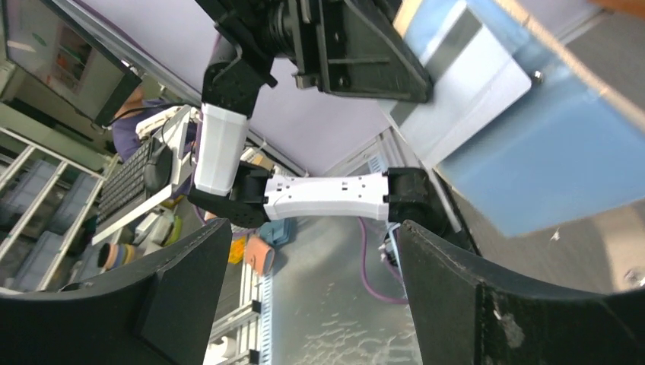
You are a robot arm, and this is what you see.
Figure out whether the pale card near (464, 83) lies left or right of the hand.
right

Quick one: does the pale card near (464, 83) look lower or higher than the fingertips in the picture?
higher

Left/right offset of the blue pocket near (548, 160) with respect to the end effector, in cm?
10.8cm right

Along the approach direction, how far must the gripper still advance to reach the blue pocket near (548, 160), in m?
approx. 0.022m

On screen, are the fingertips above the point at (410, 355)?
yes

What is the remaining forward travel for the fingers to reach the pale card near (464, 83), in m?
approx. 0.064m

